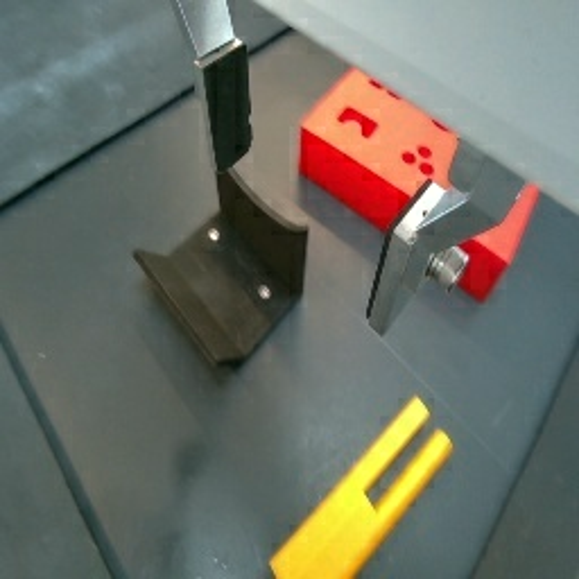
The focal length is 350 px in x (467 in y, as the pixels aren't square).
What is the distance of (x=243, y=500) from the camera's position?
0.874 ft

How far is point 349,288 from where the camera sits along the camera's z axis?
0.35 meters

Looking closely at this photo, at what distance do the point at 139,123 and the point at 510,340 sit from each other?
0.47 m

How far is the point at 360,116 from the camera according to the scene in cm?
39.8

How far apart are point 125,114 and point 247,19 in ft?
0.72

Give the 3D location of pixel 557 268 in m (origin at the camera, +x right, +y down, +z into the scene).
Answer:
(0.290, -0.017, 0.368)

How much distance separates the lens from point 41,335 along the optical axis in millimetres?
324

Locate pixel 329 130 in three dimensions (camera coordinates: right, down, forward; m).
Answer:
(0.050, -0.130, 0.381)

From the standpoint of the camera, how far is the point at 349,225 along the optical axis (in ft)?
1.28

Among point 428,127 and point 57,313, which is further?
point 428,127

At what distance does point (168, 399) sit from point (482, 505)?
259mm

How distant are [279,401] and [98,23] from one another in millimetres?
410

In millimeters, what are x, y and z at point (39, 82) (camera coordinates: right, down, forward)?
(-279, -178, 401)

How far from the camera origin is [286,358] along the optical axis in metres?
0.32

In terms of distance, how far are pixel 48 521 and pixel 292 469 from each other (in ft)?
0.56

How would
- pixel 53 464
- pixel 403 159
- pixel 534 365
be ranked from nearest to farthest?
pixel 53 464 < pixel 534 365 < pixel 403 159

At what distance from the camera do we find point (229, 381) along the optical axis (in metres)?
0.31

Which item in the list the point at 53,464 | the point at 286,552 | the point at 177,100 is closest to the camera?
the point at 286,552

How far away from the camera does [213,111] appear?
162 millimetres

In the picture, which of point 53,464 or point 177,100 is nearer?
point 53,464

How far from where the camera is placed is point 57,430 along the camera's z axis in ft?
0.94

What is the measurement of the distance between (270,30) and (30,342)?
0.46 m

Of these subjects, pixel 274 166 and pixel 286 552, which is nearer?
pixel 286 552
